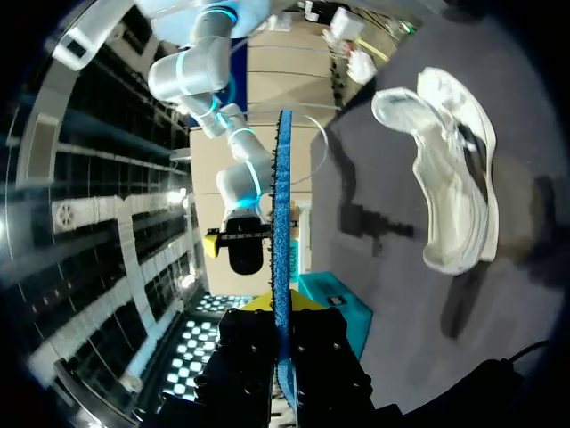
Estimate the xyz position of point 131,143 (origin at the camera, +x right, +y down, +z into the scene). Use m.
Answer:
(-4.228, -2.096, 3.644)

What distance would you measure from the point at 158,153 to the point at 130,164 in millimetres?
1362

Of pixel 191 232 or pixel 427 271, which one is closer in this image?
pixel 427 271

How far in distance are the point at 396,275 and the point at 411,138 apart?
293 mm

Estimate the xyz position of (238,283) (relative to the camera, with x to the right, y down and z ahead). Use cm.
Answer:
(-66.8, 96.7, 261.6)

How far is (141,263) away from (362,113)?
6155 mm

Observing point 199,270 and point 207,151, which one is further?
point 199,270

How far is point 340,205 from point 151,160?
651.7 centimetres

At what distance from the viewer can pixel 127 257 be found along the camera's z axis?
12.436 feet

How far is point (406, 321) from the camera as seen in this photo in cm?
29.2

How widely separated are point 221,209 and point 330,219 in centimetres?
180.1

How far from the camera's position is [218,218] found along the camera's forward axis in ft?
7.570

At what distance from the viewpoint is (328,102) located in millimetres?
2095

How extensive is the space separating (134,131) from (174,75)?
5.745 m

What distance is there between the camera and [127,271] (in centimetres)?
370.9

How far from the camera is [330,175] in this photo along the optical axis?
75.7 cm

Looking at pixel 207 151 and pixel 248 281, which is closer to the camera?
pixel 207 151

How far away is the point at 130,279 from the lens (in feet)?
12.316

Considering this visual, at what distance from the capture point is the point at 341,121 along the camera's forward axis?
60.0cm

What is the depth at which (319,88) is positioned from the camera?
2.025 m

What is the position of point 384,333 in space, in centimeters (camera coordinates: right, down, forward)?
(25.3, 28.7, 35.9)

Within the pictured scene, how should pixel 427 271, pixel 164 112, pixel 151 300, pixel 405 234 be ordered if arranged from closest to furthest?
pixel 427 271 → pixel 405 234 → pixel 151 300 → pixel 164 112

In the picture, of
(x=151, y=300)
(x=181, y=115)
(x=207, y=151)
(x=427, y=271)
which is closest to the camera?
(x=427, y=271)
